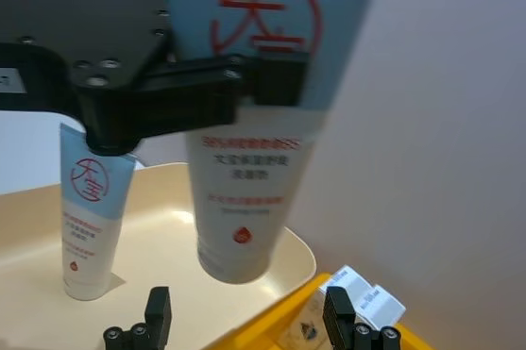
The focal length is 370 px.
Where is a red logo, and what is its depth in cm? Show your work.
Location: (88, 175)
Edge pixels: (75, 165), (106, 195)
Apparent span = √((106 − 75)² + (195 − 165)²) = 43 px
True span ≈ 3.7 cm
Distance from the camera = focal length × true span ÷ apparent span = 370 × 3.7 ÷ 43 = 31.8 cm
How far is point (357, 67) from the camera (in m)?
0.352
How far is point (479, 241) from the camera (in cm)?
32.0
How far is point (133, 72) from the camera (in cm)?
12.3
